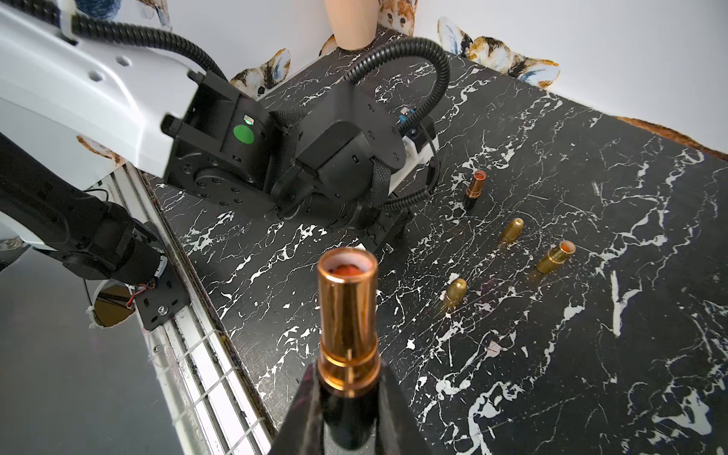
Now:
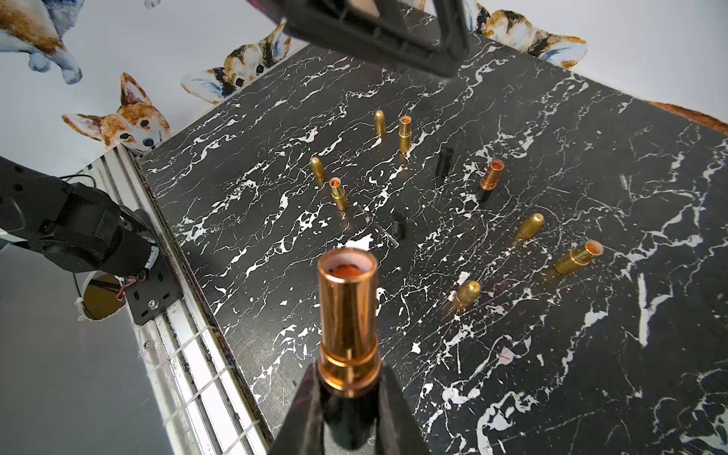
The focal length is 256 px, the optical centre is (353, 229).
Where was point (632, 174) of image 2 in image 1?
[603, 181]
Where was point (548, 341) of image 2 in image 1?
[532, 334]
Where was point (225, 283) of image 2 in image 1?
[230, 289]
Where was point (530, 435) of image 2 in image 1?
[517, 421]
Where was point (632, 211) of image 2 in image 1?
[604, 215]
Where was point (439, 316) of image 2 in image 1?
[431, 314]
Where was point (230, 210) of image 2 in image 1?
[234, 221]
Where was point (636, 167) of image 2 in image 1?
[606, 176]
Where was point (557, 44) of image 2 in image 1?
[533, 66]
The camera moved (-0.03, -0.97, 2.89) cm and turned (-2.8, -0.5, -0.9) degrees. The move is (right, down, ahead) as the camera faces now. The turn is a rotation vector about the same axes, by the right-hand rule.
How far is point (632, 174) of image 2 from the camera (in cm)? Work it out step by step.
In image 1: (603, 181)
Lens distortion: small
With the camera's turn undone = (603, 181) rotated by (2.8, 0.5, 0.9) degrees = (611, 171)
Shift in x = 611 − 632 = -21 px
Pixels from centre = 611 − 353 = 258 px
Depth = (focal length × move right − pixels from centre × move ahead) ÷ shift = (256 × (-0.03) − 258 × 2.89) ÷ (-21) = (-7.68 − 745.62) ÷ (-21) = -753.3 ÷ (-21) = 35.9 cm
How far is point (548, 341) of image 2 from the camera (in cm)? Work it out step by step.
In image 1: (532, 334)
Lens distortion: small
With the camera's turn undone = (532, 334) rotated by (2.8, 0.5, 0.9) degrees = (530, 323)
Shift in x = 530 − 548 = -18 px
Pixels from centre = 530 − 353 = 177 px
Depth = (focal length × move right − pixels from centre × move ahead) ÷ shift = (256 × (-0.03) − 177 × 2.89) ÷ (-18) = (-7.68 − 511.53) ÷ (-18) = -519.21 ÷ (-18) = 28.8 cm
